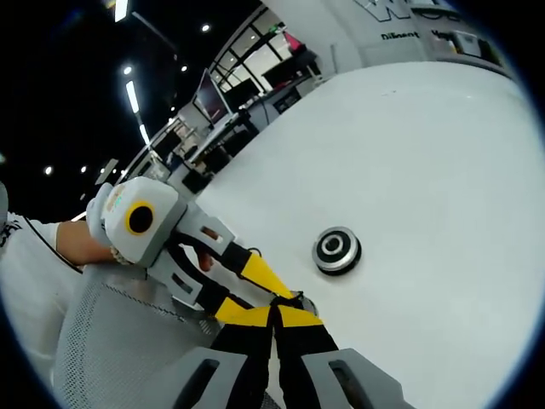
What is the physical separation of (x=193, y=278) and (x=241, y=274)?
4.4 cm

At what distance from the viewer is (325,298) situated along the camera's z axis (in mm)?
138

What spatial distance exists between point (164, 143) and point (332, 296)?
3.761 meters

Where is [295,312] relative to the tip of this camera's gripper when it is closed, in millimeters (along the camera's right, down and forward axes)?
(8, -6, -31)

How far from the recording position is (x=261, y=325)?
0.247 feet

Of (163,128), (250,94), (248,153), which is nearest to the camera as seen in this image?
(248,153)

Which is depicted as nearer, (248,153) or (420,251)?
(420,251)

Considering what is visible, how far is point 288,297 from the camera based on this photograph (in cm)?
12.8

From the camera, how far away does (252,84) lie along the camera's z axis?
2.201 meters

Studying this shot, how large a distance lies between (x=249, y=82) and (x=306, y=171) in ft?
9.037

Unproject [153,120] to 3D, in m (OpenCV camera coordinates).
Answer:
(-3.231, -2.568, 3.494)

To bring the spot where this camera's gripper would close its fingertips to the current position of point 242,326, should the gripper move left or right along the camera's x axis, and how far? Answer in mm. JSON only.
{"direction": "left", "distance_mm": 20}

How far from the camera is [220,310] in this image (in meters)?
0.122

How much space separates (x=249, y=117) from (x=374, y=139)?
2.146 ft

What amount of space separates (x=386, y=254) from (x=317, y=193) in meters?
0.125

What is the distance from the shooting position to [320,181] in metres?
0.244

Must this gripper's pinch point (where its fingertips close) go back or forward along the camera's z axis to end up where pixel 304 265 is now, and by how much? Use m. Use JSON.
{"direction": "forward", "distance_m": 0.047}

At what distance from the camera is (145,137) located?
3710mm

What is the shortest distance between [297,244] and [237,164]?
416mm

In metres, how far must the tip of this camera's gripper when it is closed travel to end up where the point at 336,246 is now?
0.063

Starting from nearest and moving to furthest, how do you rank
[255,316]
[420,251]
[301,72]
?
[255,316] < [420,251] < [301,72]

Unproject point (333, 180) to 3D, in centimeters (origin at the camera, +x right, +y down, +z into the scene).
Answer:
(7.9, -4.9, 22.9)

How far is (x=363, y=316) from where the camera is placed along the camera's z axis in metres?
0.109

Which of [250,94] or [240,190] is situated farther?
[250,94]

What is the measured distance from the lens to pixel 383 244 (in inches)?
5.35

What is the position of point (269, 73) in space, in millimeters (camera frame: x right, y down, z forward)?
(-95, -2603, 2518)

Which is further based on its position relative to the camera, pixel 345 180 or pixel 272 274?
pixel 345 180
